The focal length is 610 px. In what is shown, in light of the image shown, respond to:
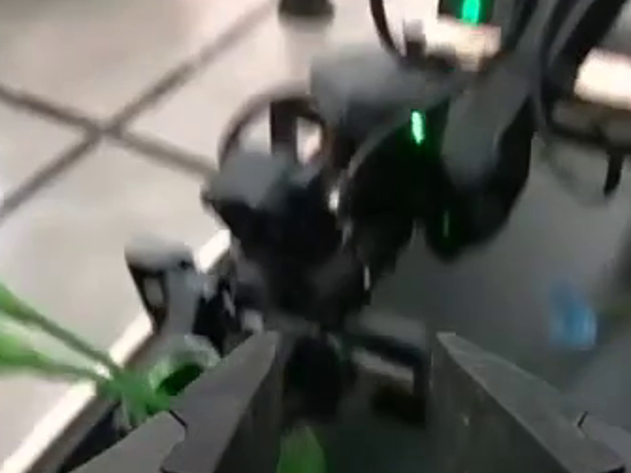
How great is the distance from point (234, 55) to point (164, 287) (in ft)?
7.58

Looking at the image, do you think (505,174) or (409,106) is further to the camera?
(505,174)

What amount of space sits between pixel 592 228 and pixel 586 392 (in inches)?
7.17

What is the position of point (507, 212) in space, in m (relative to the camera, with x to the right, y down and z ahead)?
(0.126, -0.016, 0.402)

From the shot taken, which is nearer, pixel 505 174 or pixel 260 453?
pixel 260 453

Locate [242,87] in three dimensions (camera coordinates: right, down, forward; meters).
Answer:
(-0.280, -0.563, 2.333)

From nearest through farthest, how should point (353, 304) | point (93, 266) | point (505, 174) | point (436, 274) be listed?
point (353, 304) → point (505, 174) → point (436, 274) → point (93, 266)

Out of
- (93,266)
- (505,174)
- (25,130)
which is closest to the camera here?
(505,174)

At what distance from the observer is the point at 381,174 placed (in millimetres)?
329

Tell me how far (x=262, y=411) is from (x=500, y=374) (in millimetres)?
34

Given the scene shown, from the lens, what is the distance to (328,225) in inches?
11.70

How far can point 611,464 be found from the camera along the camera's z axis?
6.1 cm

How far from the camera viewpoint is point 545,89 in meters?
0.37

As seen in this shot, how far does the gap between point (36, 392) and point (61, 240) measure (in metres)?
0.50

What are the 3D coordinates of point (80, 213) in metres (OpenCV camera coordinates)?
(-0.724, -0.069, 1.869)

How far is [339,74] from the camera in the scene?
1.069ft

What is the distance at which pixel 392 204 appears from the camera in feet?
1.14

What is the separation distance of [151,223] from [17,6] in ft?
5.76

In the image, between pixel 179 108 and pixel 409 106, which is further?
pixel 179 108

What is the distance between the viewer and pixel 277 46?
254.6 cm

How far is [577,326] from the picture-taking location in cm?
50.0

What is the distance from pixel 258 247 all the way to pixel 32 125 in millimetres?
2170

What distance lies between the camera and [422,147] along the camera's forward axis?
0.33 m
